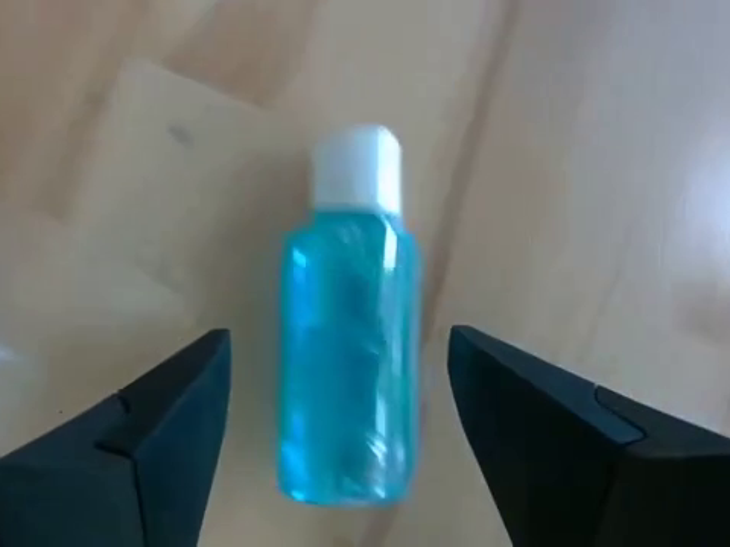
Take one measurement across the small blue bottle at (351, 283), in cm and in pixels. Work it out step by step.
Actual size ≈ 8.7 cm
Opposite edges: (347, 505), (354, 128)
Apparent size = √((354 − 347)² + (505 − 128)²) = 377 px
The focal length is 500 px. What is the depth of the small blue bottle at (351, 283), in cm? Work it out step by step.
Distance = focal length × actual size ÷ apparent size = 500 × 8.7 ÷ 377 = 11.5 cm
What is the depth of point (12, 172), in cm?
12.7
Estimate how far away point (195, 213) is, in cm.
13.4
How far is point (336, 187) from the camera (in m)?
0.12
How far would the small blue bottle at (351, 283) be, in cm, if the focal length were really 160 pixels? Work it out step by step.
Distance = focal length × actual size ÷ apparent size = 160 × 8.7 ÷ 377 = 3.7 cm
